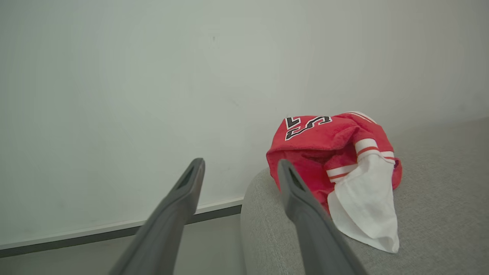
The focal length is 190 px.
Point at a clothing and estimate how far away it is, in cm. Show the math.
Pixel: (337, 147)
Edges: (282, 123), (392, 200)
Size in the image = sqrt((392 - 282)**2 + (200 - 123)**2) = 134 px
True size ~ 15.3 cm
Distance = focal length * true size / size in the image = 190 * 15.3 / 134 = 21.7 cm
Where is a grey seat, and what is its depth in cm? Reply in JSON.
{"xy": [442, 191], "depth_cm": 21.3}
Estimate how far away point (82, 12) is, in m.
0.395
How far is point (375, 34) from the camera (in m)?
0.499
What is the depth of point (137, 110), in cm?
50.3
